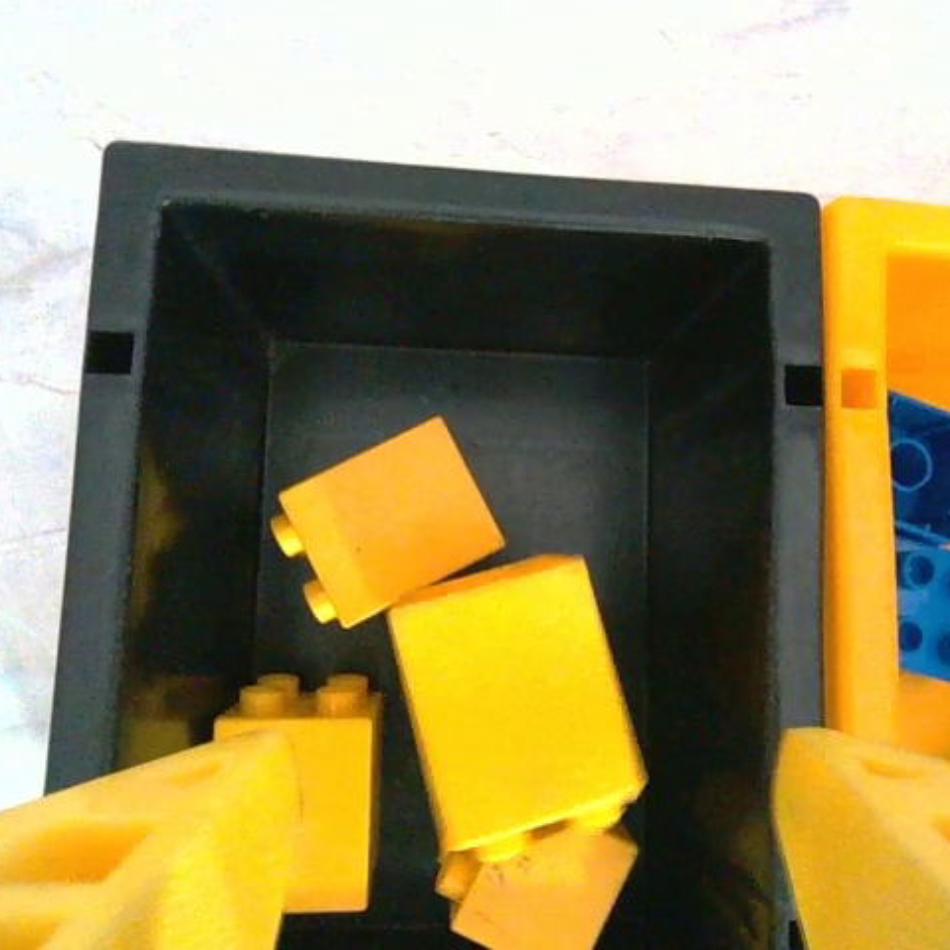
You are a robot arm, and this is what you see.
In comparison with the yellow lego located at x=394, y=519, is the small blue brick located at x=949, y=588 positioned left or right in the photo? Answer: right
To get the yellow brick located at x=509, y=677 over to the small blue brick located at x=949, y=588, would it have to go right or left in the image? Answer: right
Tell me if the yellow brick located at x=509, y=677 is up or down from the yellow lego located at x=394, y=519 in this photo. Answer: down
